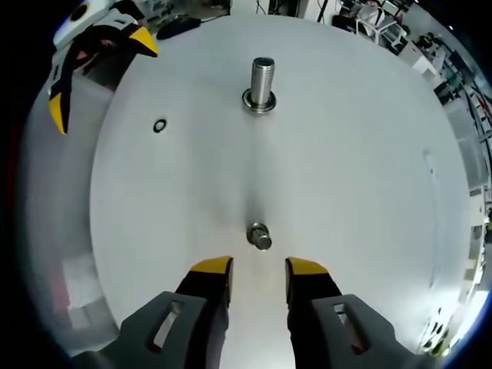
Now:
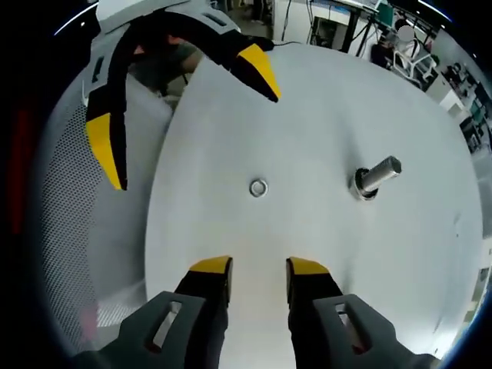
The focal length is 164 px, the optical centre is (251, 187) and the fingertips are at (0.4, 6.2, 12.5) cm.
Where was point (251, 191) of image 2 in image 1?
[154, 129]
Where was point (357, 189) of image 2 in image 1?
[250, 106]
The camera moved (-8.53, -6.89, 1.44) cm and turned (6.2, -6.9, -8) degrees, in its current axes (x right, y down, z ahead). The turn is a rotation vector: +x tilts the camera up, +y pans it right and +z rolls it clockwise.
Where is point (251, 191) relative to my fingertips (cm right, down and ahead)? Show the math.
In image 1: (154, 129)
Lens distortion: too large to triangulate
Depth by eye ≈ 16.8 cm
Right of the camera = (x − centre x) × depth ÷ focal length = (251 − 251) × 16.8 ÷ 164 = 0.0 cm
Down from the camera = (y − centre y) × depth ÷ focal length = (191 − 187) × 16.8 ÷ 164 = 0.4 cm
From the fingertips = (right, down, depth) − fingertips = (0.0, 0.4, 16.8) − (0.4, 6.2, 12.5) = (-0.4, -5.8, 4.3) cm
Between the fingers? no
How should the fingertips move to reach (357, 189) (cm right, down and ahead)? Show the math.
In image 1: (250, 106)
Lens distortion: too large to triangulate
Depth by eye ≈ 14.7 cm
Right of the camera ≈ 11.1 cm
Down from the camera ≈ 0.2 cm
From the fingertips = (right, down, depth) − fingertips = (11.1, 0.2, 14.7) − (0.4, 6.2, 12.5) = (10.7, -6.0, 2.2) cm
Between the fingers? no
